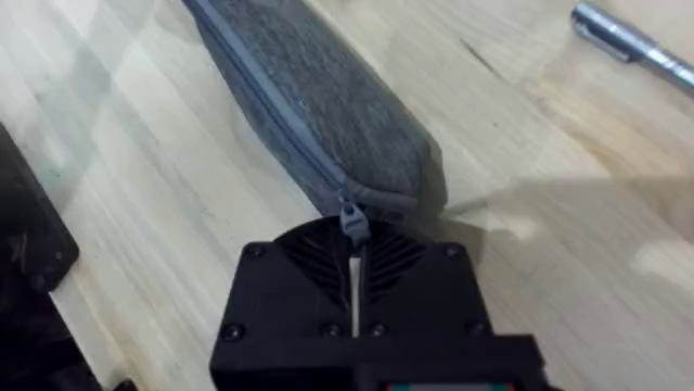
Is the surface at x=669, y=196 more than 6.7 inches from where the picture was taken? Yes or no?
yes

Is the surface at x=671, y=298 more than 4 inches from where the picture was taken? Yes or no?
yes

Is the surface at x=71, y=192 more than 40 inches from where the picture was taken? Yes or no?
no

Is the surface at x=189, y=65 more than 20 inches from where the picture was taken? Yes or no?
no

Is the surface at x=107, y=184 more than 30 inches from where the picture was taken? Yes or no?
no

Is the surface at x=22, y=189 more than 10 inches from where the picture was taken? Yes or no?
yes

